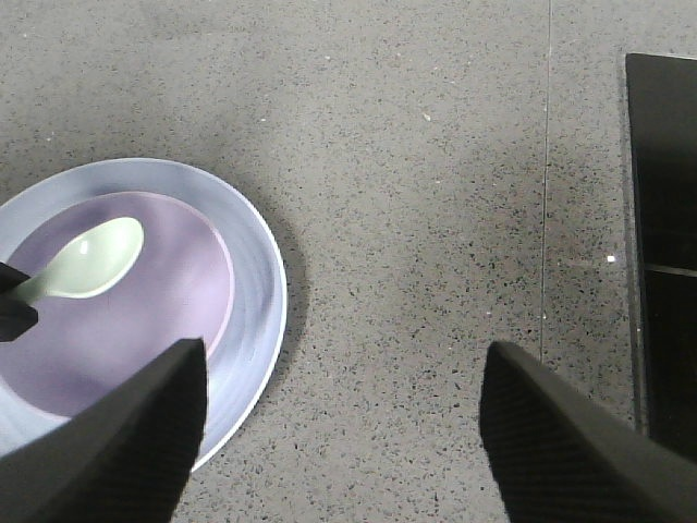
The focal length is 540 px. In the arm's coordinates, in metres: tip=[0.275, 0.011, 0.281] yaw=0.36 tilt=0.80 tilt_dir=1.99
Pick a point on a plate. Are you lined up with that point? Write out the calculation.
Plate: at (243, 360)
Spot straight below the gripper: (363, 446)
Error right in the image ≈ -0.073 m
Error up in the image ≈ 0.048 m
Image right, in the arm's axes = (cos(yaw), sin(yaw)) = (cos(0.36), sin(0.36)) = (0.936, 0.352)
Image up, in the arm's axes = (-sin(yaw), cos(yaw)) = (-0.352, 0.936)
Move = error right * image right + error up * image up = -0.073 * (0.936, 0.352) + 0.048 * (-0.352, 0.936) = (-0.085, 0.019) m
Target = tip + move = (0.275, 0.011) + (-0.085, 0.019) = (0.190, 0.030) m
Length of the move = sqrt((-0.085)^2 + 0.019^2) = 0.087 m
Lined up (within 0.02 m)? 0.087 >= 0.02, so no
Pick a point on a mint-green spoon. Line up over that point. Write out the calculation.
Mint-green spoon: at (98, 256)
Spot straight below the gripper: (363, 446)
Error right in the image ≈ -0.142 m
Error up in the image ≈ 0.091 m
Image right, in the arm's axes = (cos(yaw), sin(yaw)) = (cos(0.36), sin(0.36)) = (0.936, 0.352)
Image up, in the arm's axes = (-sin(yaw), cos(yaw)) = (-0.352, 0.936)
Move = error right * image right + error up * image up = -0.142 * (0.936, 0.352) + 0.091 * (-0.352, 0.936) = (-0.165, 0.035) m
Target = tip + move = (0.275, 0.011) + (-0.165, 0.035) = (0.110, 0.046) m
Length of the move = sqrt((-0.165)^2 + 0.035^2) = 0.169 m
Lined up to begin with (within 0.02 m)? 0.169 >= 0.02, so no
